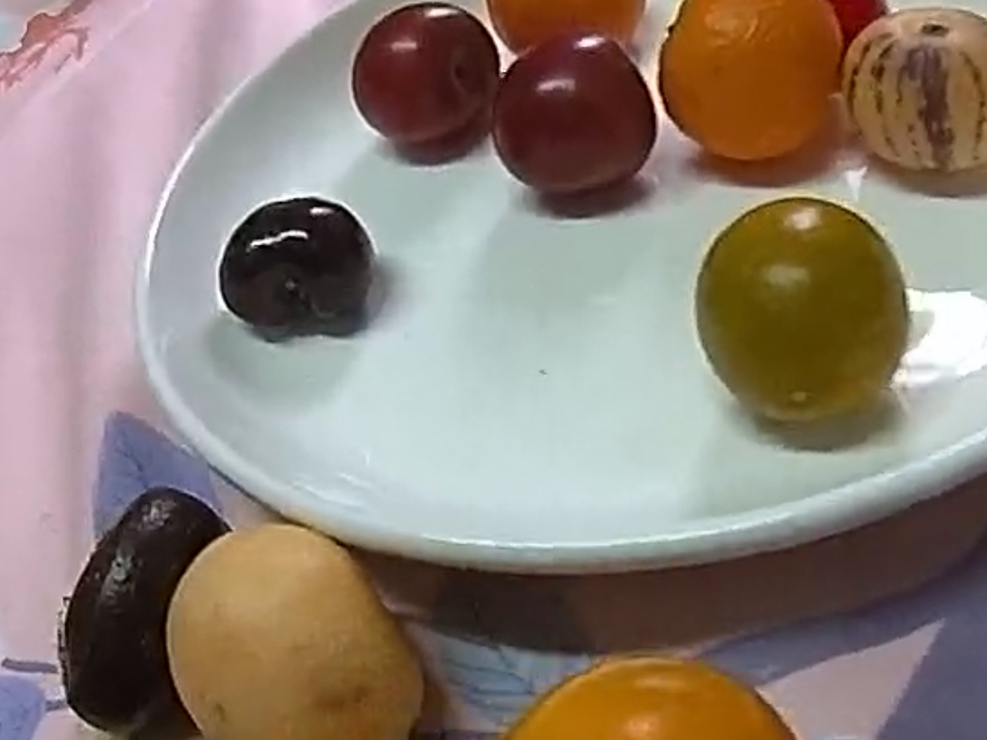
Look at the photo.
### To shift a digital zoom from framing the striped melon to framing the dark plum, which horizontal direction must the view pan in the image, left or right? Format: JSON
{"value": "left"}

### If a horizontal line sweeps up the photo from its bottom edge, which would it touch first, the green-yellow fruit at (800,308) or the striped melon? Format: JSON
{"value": "the green-yellow fruit"}

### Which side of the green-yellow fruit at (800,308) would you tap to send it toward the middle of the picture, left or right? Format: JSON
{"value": "right"}

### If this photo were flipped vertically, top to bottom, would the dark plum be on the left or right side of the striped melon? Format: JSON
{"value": "left"}

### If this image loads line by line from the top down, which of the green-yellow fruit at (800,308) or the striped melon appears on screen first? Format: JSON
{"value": "the striped melon"}

